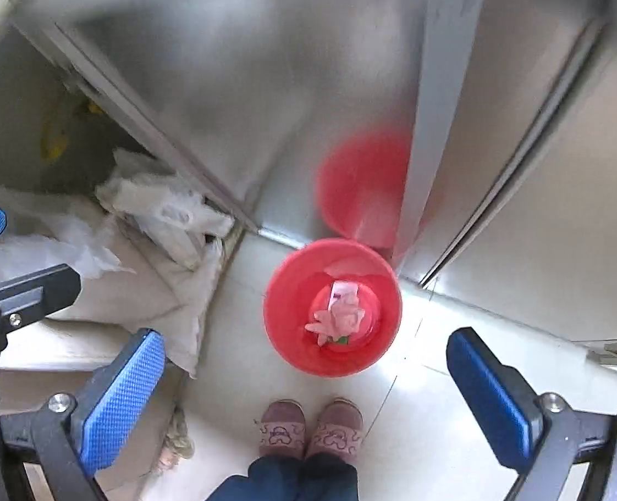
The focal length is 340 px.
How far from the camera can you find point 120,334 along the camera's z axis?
514mm

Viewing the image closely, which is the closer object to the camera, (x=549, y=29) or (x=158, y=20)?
(x=549, y=29)

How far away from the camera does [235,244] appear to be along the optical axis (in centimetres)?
79.3

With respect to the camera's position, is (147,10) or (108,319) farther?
(108,319)

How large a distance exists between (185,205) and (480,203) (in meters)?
0.481

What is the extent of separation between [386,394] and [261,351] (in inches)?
11.36

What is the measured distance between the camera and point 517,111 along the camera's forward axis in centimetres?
12.3

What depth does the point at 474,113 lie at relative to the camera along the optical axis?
0.468 feet

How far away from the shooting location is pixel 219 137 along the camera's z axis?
31.3 centimetres

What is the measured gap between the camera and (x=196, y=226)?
0.595 metres

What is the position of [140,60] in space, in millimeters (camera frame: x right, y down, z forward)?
(-132, -147, 206)

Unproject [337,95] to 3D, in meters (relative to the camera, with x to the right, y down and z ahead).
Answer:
(0.017, -0.091, 0.180)

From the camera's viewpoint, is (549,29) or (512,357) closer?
(549,29)

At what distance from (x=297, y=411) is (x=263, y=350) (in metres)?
0.156

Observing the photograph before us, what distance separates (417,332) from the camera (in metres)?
0.661

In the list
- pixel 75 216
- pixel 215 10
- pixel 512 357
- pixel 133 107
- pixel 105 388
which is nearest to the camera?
pixel 105 388

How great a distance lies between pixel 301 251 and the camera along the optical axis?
1.707 feet

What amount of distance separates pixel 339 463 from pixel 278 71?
2.122 ft

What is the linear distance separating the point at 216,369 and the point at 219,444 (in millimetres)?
190

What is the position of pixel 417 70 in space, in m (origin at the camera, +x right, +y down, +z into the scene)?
(0.051, -0.083, 0.133)

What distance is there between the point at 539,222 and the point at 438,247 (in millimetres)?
173

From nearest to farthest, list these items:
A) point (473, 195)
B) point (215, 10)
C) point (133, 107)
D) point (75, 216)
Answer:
point (215, 10) → point (473, 195) → point (133, 107) → point (75, 216)

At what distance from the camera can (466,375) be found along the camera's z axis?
8.7 centimetres
